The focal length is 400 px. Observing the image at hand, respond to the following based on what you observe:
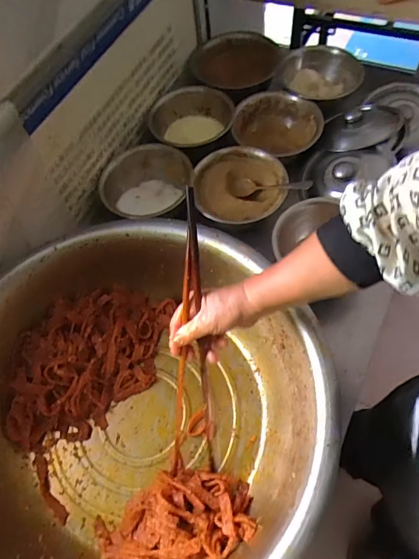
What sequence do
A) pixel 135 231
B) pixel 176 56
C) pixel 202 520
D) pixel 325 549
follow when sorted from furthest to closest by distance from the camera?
1. pixel 325 549
2. pixel 176 56
3. pixel 135 231
4. pixel 202 520

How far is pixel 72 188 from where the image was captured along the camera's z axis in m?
0.792

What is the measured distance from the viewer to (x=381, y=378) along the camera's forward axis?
0.686 m

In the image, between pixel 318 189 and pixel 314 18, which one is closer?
pixel 318 189

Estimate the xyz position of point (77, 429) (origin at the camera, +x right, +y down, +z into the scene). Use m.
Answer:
(-0.220, 0.250, 0.675)

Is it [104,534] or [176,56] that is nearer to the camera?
[104,534]

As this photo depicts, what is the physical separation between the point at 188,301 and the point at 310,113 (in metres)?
0.626

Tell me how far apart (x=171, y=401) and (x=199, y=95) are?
2.300ft

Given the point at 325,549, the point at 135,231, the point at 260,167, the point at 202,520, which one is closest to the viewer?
the point at 202,520

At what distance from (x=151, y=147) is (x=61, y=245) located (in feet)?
1.032

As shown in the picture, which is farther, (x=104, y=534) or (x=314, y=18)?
(x=314, y=18)

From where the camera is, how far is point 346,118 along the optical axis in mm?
862

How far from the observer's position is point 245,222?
74.8cm

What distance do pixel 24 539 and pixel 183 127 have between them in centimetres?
86.3

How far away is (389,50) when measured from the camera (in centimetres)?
165.8

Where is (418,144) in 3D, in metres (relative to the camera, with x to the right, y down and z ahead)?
(0.453, -0.293, 0.875)

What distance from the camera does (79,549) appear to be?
58.6 cm

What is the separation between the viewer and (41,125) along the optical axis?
2.150ft

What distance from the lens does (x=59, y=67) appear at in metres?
0.647

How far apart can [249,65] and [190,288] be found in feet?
2.386

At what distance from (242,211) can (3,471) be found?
591mm

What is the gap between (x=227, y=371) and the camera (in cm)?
69.3

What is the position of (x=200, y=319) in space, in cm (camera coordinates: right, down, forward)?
(-1.1, 5.0, 50.8)
